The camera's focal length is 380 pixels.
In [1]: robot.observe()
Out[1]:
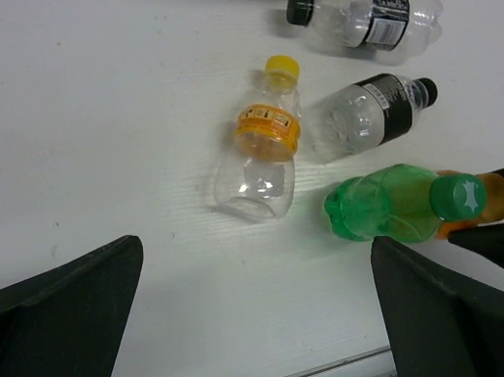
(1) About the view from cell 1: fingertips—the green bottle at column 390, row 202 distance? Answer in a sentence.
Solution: The green bottle at column 390, row 202 is located 165 millimeters from the end effector's fingertips.
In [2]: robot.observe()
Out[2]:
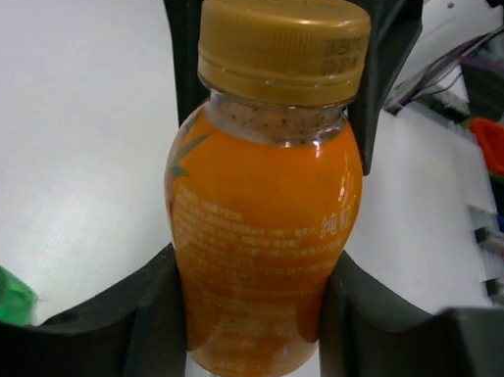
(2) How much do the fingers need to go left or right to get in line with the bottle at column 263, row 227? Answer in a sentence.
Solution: I need to move sideways to line up with the bottle at column 263, row 227, and the move is 4 millimeters to the right.
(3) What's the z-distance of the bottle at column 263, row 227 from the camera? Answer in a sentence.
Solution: In this image, the depth of the bottle at column 263, row 227 is roughly 87 millimeters.
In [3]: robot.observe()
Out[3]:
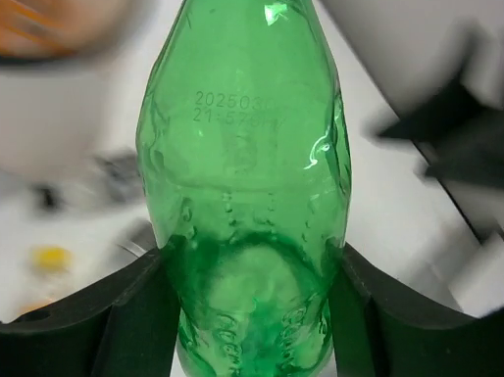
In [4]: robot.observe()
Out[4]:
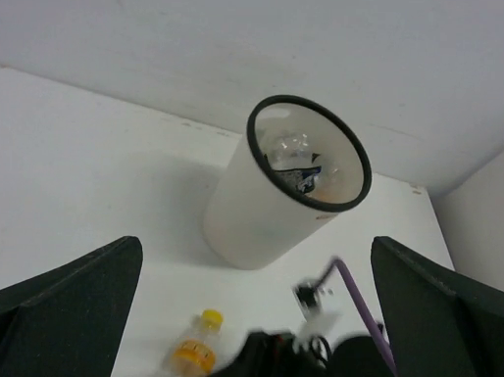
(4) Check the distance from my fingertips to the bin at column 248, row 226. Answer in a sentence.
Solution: Right now, the bin at column 248, row 226 is 383 millimeters from the gripper tips.
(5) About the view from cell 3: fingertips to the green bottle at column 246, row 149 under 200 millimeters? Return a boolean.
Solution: True
